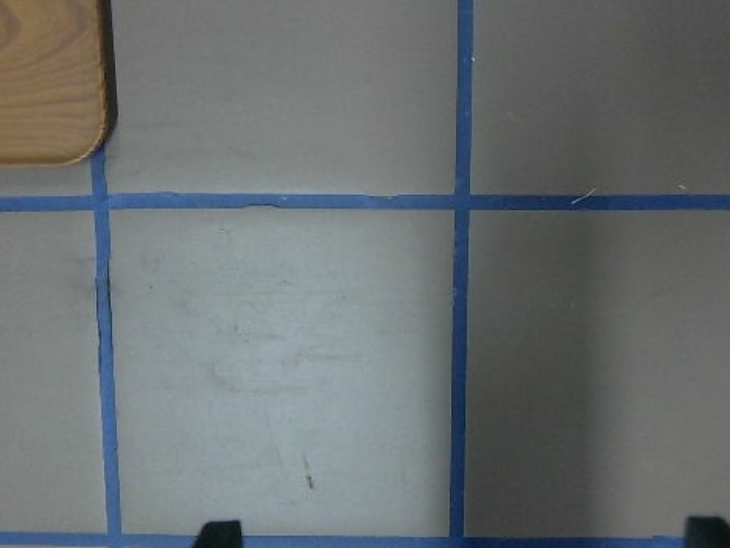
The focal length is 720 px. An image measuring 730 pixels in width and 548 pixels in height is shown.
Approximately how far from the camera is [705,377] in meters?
0.479

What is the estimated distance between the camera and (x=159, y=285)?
0.496m

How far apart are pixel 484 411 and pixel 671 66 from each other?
0.260 meters

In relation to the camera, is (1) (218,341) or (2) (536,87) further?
(1) (218,341)

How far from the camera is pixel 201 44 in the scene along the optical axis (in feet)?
1.556

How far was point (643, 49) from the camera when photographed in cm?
45.5

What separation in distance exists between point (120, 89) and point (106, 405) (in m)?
0.215

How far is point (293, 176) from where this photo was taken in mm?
481

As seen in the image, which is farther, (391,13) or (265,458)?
(265,458)

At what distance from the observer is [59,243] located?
49.7cm

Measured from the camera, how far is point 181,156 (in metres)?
0.484

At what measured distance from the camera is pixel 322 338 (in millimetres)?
493

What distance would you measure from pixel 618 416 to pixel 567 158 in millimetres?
180

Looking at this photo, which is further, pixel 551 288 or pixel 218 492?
pixel 218 492

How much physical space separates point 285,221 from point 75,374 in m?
0.181

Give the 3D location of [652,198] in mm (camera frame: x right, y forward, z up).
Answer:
(190, 466, 50)

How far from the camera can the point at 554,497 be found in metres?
0.496

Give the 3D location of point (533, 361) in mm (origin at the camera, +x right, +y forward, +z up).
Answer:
(115, 485, -60)

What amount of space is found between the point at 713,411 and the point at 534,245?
0.556 ft

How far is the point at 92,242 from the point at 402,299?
21.2 centimetres

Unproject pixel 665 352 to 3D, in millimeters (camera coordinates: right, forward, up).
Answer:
(204, 478, -53)
